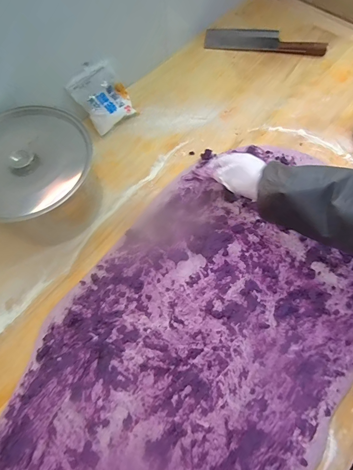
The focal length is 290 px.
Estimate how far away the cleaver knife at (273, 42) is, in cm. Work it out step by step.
Opposite edges: (205, 37), (327, 45)
True size across the line of sight ≈ 34.0 cm
Apparent size = √((327 − 205)² + (45 − 37)²) = 122 px
Depth = focal length × true size / apparent size = 290 × 34.0 / 122 = 80.8 cm
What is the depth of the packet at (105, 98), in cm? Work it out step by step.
Opposite edges: (84, 63), (122, 119)
True size across the line of sight ≈ 15.3 cm
Apparent size = √((122 − 84)² + (119 − 63)²) = 68 px
Depth = focal length × true size / apparent size = 290 × 15.3 / 68 = 65.2 cm
